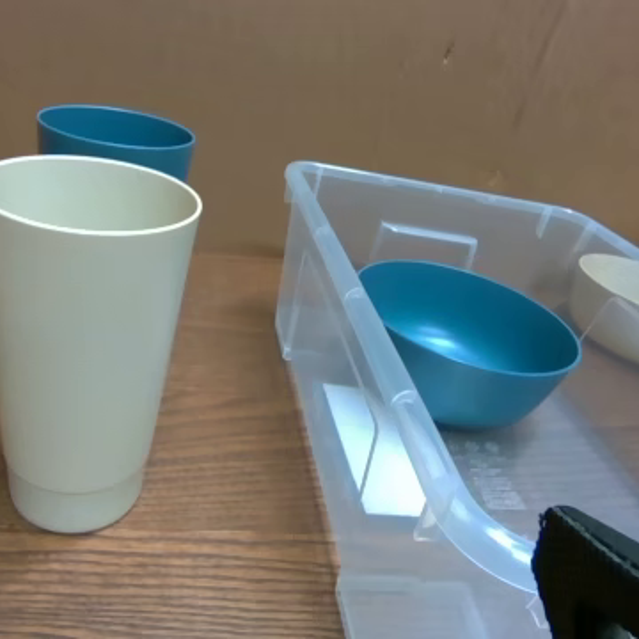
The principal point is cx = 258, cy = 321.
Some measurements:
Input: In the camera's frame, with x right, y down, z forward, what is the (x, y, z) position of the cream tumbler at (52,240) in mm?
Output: (-70, -28, 197)
